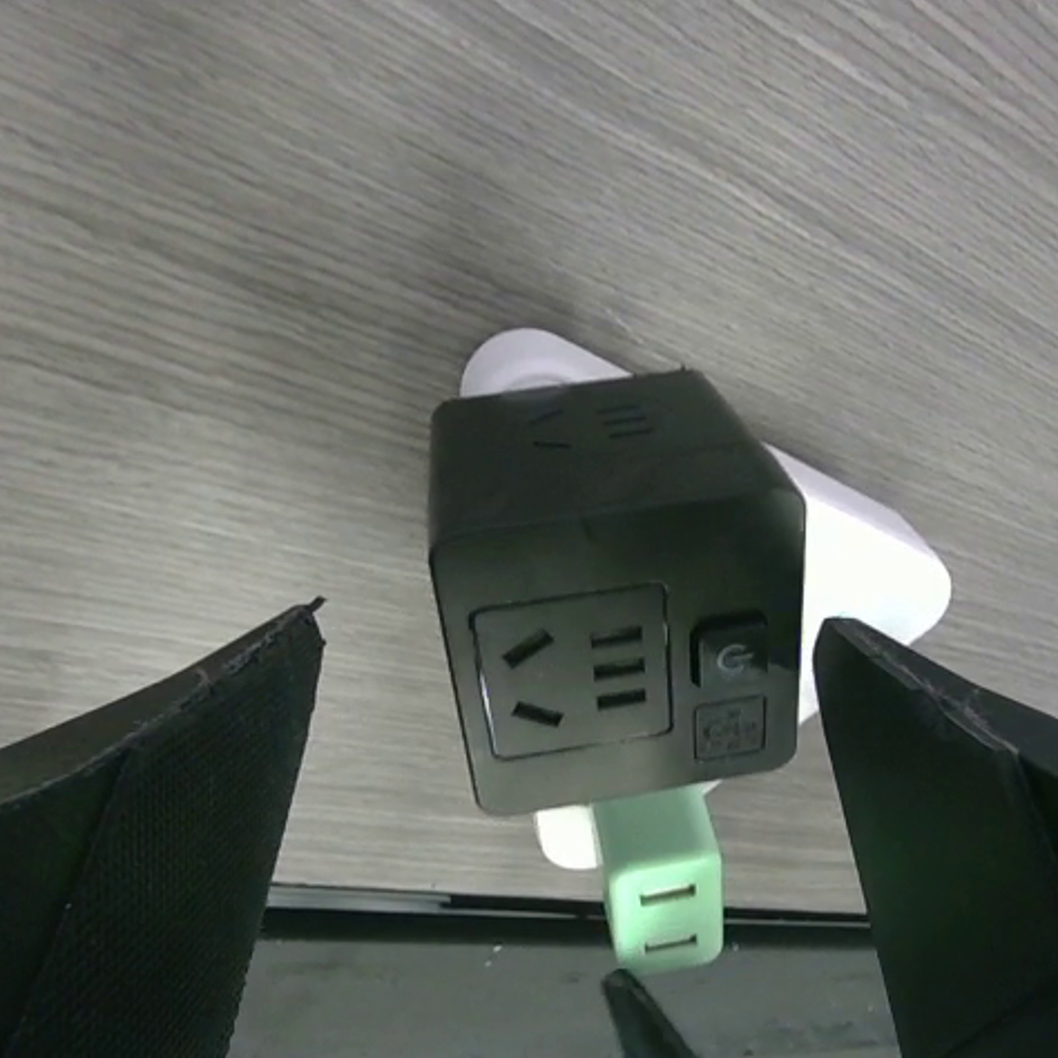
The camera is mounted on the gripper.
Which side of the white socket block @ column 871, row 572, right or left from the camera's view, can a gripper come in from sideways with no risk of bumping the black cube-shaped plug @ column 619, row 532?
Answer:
Right
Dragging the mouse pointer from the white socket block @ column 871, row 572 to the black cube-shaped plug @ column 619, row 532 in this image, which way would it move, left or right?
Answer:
Left
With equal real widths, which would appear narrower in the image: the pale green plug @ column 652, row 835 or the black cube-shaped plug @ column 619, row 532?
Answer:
The pale green plug
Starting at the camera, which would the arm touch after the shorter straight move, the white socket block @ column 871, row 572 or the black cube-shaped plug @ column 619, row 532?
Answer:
The black cube-shaped plug
